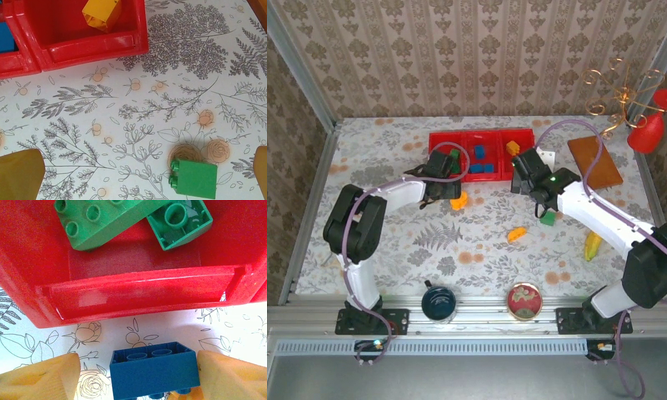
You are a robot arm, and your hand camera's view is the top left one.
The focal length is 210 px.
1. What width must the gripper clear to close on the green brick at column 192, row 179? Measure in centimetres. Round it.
3 cm
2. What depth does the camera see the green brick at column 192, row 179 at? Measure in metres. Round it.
0.21 m
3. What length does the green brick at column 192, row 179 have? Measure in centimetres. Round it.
5 cm
